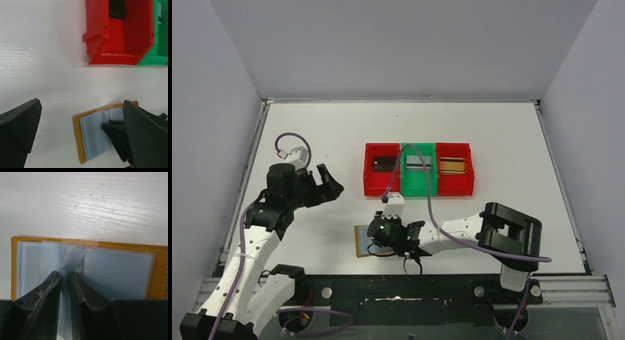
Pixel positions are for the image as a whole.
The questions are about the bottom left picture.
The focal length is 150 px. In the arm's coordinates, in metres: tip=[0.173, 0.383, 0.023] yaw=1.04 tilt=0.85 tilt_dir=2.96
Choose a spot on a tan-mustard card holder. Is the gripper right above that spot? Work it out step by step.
Tan-mustard card holder: at (161, 270)
Spot straight below the gripper: (65, 275)
Offset right in the image ≈ 0.083 m
Offset up in the image ≈ 0.009 m
Image right, in the arm's axes = (cos(yaw), sin(yaw)) = (cos(1.04), sin(1.04)) = (0.506, 0.862)
Image up, in the arm's axes = (-sin(yaw), cos(yaw)) = (-0.862, 0.506)
Move = offset right · image right + offset up · image up = 0.083 · (0.506, 0.862) + 0.009 · (-0.862, 0.506) = (0.034, 0.076) m
Target = tip + move = (0.173, 0.383) + (0.034, 0.076) = (0.207, 0.459) m
Length of the move = √(0.034² + 0.076²) = 0.083 m
Lined up (within 0.02 m)? 0.083 ≥ 0.02, so no
